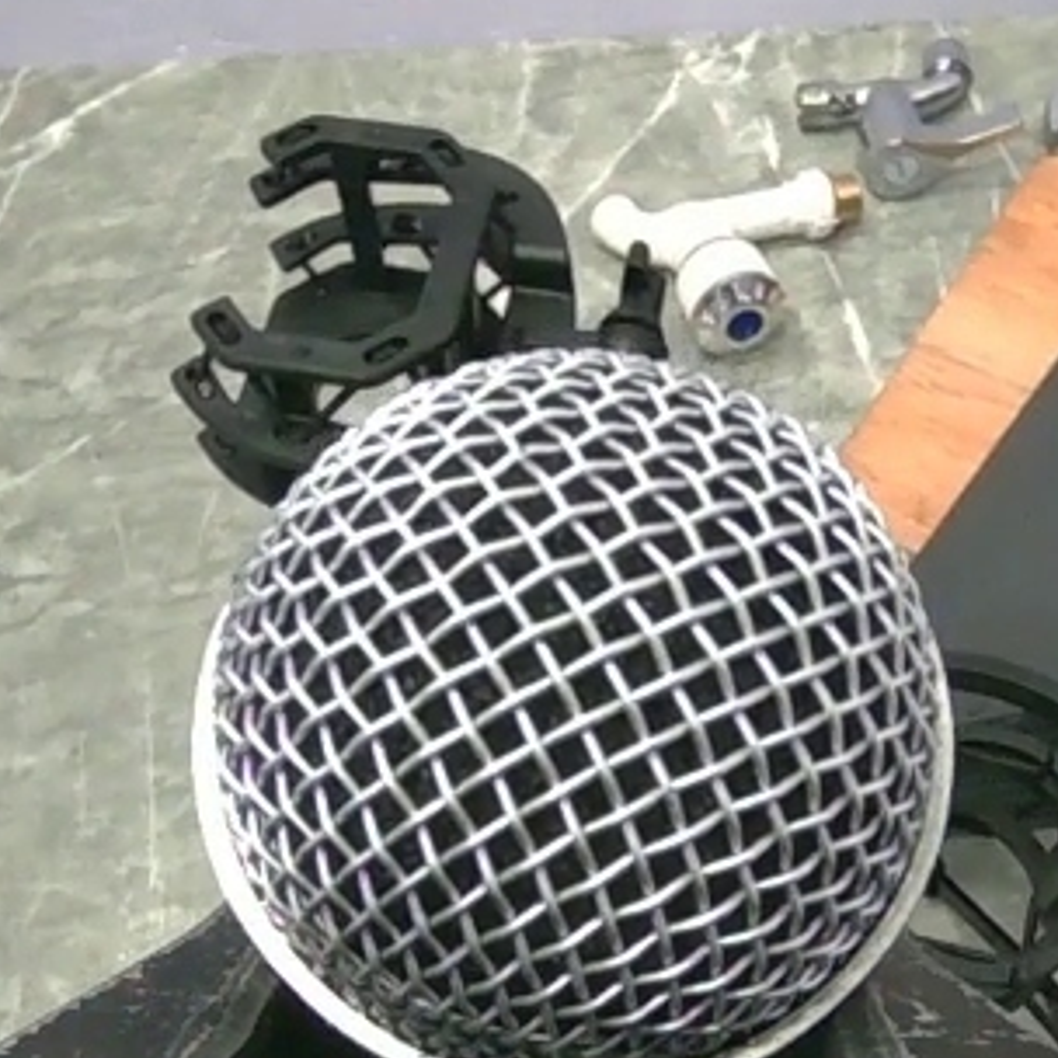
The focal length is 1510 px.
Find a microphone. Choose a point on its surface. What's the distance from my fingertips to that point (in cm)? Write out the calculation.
Where the fingertips would meet: pixel (592, 858), depth ≈ 14.9 cm
Microphone: pixel (579, 722), depth ≈ 9.4 cm
Ahead = object depth − fingertip depth = 9.4 − 14.9 = -5.5 cm
Right of the fingertips ≈ 0.1 cm
Down from the fingertips ≈ -1.5 cm
Total distance = √(ahead² + right² + down²) = √((-5.5)² + 0.1² + (-1.5)²) = 5.7 cm
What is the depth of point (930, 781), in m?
0.11
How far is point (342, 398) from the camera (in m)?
0.35
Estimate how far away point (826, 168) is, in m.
0.65
